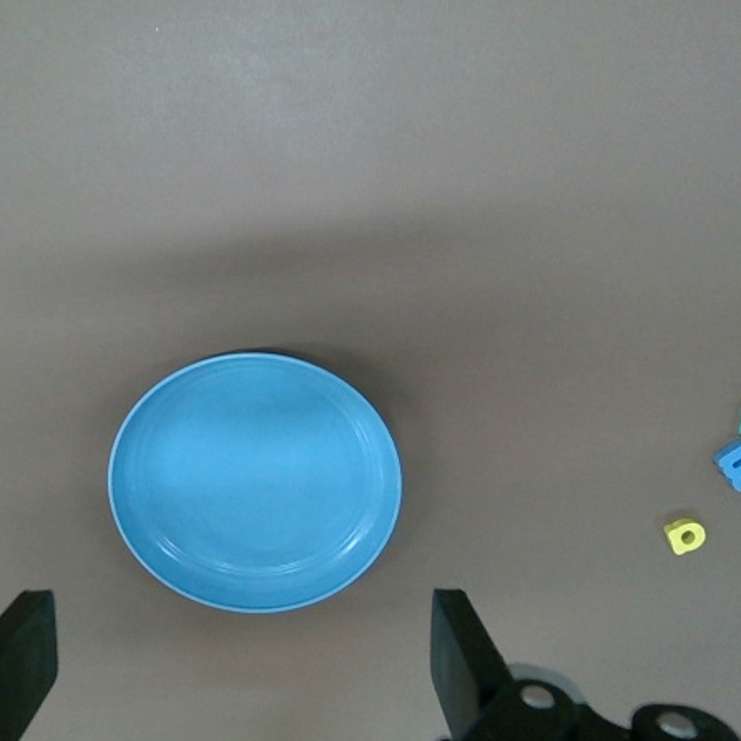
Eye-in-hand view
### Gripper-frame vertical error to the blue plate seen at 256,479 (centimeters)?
You'd move 4.6 cm down.

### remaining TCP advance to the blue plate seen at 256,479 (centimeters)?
The blue plate seen at 256,479 is 28.6 cm ahead.

